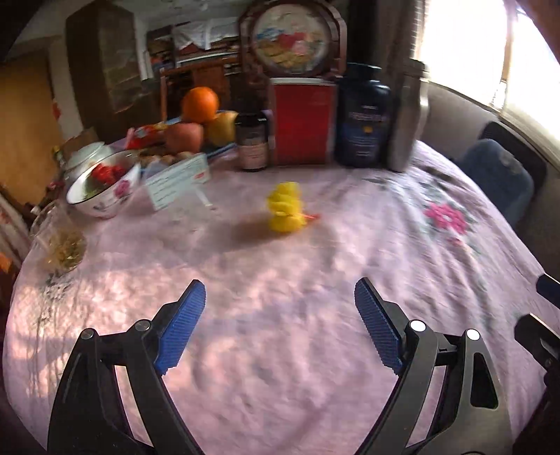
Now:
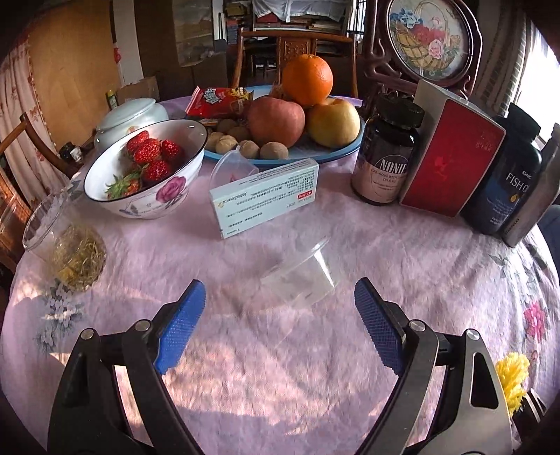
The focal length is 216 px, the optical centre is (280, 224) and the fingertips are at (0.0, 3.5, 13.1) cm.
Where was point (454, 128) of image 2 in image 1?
[289, 100]
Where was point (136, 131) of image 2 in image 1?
[94, 165]
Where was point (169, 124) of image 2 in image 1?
[115, 156]
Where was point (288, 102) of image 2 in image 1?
[190, 123]
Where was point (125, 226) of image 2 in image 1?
[96, 223]
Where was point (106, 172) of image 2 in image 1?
[80, 190]
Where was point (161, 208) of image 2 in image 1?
[118, 203]
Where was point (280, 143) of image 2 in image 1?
[187, 151]
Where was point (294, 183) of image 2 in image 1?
[191, 168]
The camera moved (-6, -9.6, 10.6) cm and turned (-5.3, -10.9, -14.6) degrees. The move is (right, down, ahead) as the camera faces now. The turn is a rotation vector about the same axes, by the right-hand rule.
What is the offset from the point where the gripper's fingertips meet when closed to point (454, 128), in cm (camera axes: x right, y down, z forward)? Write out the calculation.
In image 1: (289, 100)
Lens distortion: too large to triangulate
Estimated depth ≈ 14.2 cm
Right of the camera ≈ 16.8 cm
Down from the camera ≈ -9.2 cm
Offset = (right, down, depth) - fingertips = (16.8, -9.2, 14.2) - (0.0, 3.5, 13.1) = (16.8, -12.7, 1.1) cm
Between the fingers? no
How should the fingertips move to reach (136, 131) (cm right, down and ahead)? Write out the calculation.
In image 1: (94, 165)
Lens distortion: too large to triangulate
Estimated depth ≈ 22.5 cm
Right of the camera ≈ -19.5 cm
Down from the camera ≈ -12.5 cm
Offset = (right, down, depth) - fingertips = (-19.5, -12.5, 22.5) - (0.0, 3.5, 13.1) = (-19.5, -16.0, 9.4) cm
Between the fingers? no
